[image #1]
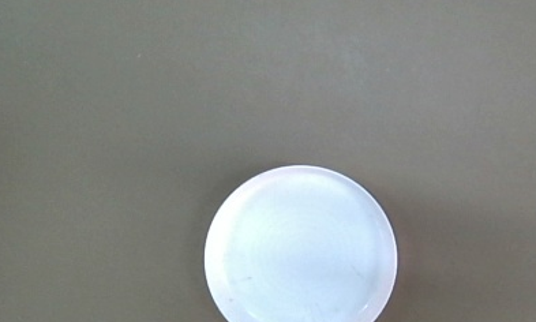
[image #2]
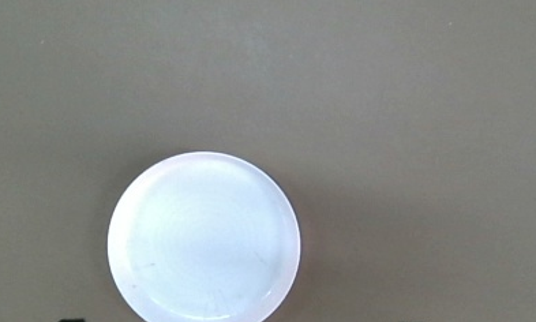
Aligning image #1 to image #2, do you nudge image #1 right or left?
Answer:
left
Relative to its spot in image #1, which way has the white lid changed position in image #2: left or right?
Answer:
left
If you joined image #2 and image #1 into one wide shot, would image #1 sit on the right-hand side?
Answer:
no
